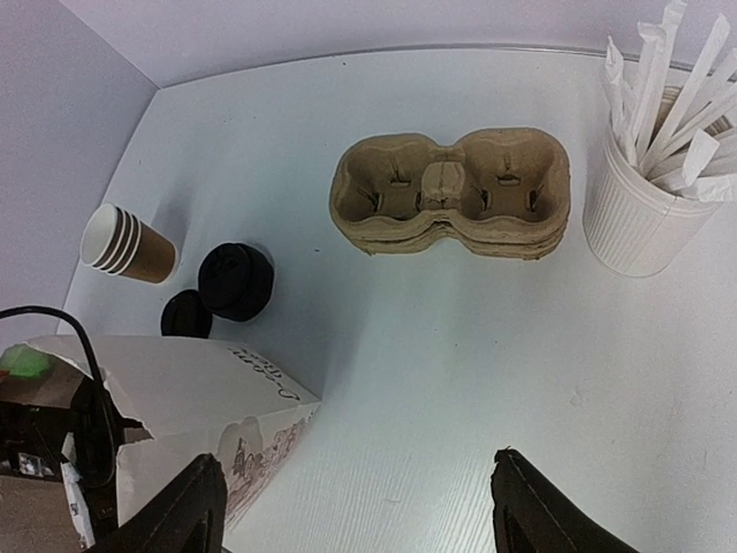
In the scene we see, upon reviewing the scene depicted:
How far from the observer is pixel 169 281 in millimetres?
536

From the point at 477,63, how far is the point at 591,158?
0.658 feet

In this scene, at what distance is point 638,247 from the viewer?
264 millimetres

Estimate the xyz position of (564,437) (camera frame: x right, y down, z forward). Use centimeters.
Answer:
(18.2, 14.2, 30.1)

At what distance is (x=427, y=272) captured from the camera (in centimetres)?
39.7

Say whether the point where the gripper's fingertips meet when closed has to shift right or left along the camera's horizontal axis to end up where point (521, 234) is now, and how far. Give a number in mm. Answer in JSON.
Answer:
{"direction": "right", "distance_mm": 123}

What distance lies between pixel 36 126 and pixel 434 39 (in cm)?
71.6

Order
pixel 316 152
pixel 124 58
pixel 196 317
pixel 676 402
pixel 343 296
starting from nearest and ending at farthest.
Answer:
pixel 676 402 < pixel 343 296 < pixel 196 317 < pixel 316 152 < pixel 124 58

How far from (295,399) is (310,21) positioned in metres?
0.531

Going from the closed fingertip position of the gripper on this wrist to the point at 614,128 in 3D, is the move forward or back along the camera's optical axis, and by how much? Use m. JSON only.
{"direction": "forward", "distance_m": 0.117}

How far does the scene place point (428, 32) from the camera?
0.492 metres

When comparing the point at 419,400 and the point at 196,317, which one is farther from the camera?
the point at 196,317

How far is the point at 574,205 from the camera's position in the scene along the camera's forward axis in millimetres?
359

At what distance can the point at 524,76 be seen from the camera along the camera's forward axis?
1.387 ft

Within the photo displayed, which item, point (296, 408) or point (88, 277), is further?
point (88, 277)

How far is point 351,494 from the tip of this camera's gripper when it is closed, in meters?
0.309

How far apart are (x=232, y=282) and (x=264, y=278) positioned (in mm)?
38

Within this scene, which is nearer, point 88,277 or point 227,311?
point 227,311

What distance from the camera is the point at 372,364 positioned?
39.0 centimetres

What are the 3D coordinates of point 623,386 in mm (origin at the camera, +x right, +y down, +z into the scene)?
(238, 98, 294)

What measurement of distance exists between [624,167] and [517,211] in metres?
0.126

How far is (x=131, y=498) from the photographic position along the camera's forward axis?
157mm

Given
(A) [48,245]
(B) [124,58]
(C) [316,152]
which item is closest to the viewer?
(C) [316,152]

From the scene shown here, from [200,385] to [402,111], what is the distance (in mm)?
394

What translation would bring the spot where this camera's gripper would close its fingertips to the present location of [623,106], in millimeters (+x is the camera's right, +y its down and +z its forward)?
(165, -158, 100)

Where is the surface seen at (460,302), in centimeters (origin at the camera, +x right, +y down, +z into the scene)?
(9.7, 2.4, 37.6)

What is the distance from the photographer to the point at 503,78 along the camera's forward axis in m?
0.433
